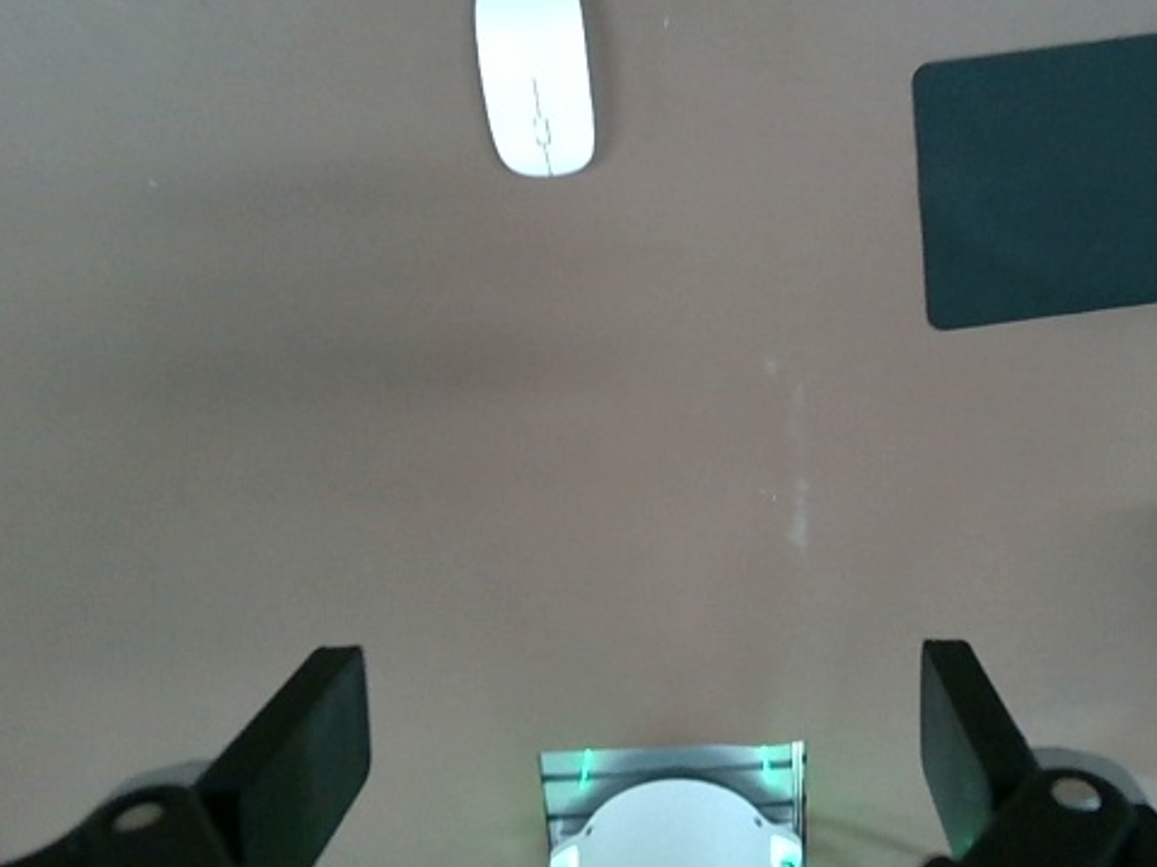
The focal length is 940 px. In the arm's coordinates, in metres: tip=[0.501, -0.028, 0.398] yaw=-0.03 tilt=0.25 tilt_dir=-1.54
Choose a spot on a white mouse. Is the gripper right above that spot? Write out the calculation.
White mouse: pixel (532, 39)
Going straight down, the gripper lands at: (677, 184)
Offset right in the image ≈ -0.076 m
Offset up in the image ≈ 0.083 m
Image right, in the arm's axes = (cos(yaw), sin(yaw)) = (cos(-0.03), sin(-0.03)) = (1.000, -0.030)
Image up, in the arm's axes = (-sin(yaw), cos(yaw)) = (0.030, 1.000)
Move = offset right × image right + offset up × image up = -0.076 × (1.000, -0.030) + 0.083 × (0.030, 1.000) = (-0.074, 0.085) m
Goal = tip + move = (0.501, -0.028) + (-0.074, 0.085) = (0.427, 0.057) m
Distance to move = √((-0.074)² + 0.085²) = 0.113 m
Lined up (within 0.02 m)? 0.113 ≥ 0.02, so no
